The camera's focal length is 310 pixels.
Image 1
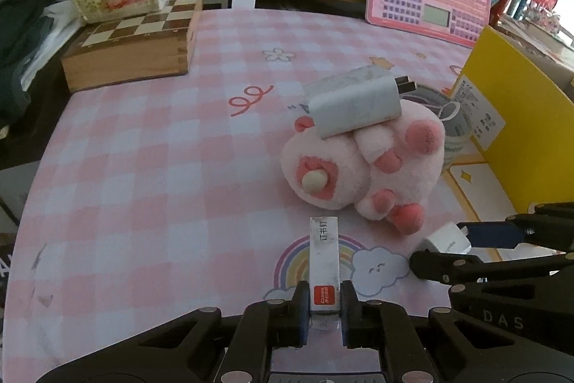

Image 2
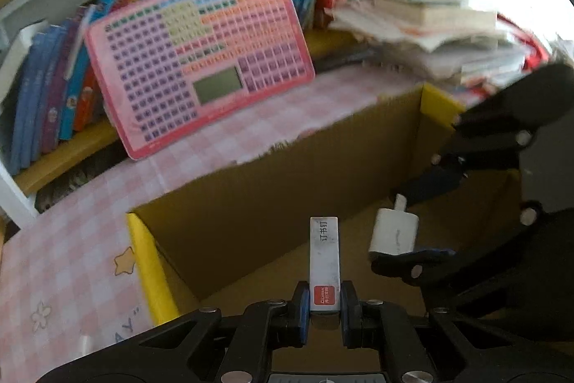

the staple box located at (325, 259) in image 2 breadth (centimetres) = 1.5
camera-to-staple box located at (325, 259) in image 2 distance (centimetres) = 14.9
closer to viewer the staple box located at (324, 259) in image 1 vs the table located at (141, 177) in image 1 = staple box
